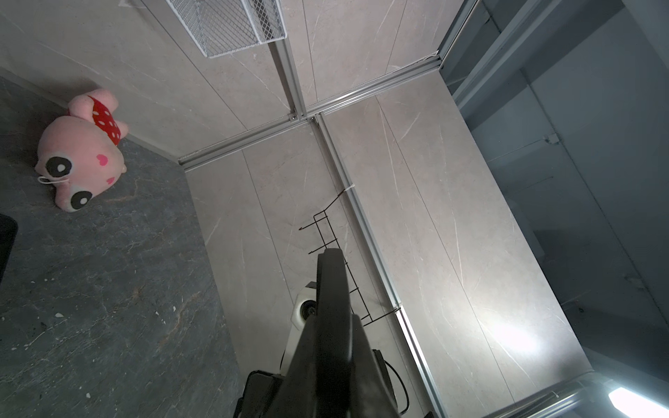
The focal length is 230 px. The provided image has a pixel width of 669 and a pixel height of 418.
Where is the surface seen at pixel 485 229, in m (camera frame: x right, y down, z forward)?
(0.485, 0.093, 0.748)

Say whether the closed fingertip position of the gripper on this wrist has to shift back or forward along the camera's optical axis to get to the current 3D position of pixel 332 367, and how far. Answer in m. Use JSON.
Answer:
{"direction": "back", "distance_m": 0.032}

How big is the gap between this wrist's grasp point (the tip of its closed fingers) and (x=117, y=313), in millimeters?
470

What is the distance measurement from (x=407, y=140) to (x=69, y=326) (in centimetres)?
85.7

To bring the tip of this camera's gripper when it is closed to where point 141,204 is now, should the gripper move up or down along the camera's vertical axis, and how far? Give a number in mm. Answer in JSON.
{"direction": "up", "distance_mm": 37}

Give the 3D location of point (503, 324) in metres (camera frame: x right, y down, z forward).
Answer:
(0.506, 0.354, 0.698)

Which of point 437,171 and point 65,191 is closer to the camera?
point 65,191

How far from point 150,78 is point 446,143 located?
0.83 meters

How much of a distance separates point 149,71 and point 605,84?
3.21 meters

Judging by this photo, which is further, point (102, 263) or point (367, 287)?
point (367, 287)

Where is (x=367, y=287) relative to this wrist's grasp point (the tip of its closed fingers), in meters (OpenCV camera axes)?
(0.106, 0.209, 0.630)

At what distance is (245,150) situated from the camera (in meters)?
0.81

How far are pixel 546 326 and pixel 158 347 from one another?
3.255ft

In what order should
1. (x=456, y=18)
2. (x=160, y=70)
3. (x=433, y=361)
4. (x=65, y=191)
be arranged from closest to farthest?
(x=65, y=191) → (x=160, y=70) → (x=433, y=361) → (x=456, y=18)

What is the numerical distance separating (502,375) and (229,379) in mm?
756

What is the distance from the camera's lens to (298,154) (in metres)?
0.81

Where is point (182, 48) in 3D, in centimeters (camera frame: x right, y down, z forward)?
(-29.4, -27.0, 45.1)

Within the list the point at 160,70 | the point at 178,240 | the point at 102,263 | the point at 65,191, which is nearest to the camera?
the point at 65,191

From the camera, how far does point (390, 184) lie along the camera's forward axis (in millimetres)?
782

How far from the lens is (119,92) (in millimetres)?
478

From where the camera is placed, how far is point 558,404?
63.0 cm

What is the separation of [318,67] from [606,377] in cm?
111.8

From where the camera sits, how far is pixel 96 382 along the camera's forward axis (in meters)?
0.32

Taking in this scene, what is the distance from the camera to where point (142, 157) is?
57.5 cm

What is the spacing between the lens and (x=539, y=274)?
0.72 m

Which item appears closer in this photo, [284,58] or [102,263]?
[102,263]

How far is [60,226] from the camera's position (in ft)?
1.13
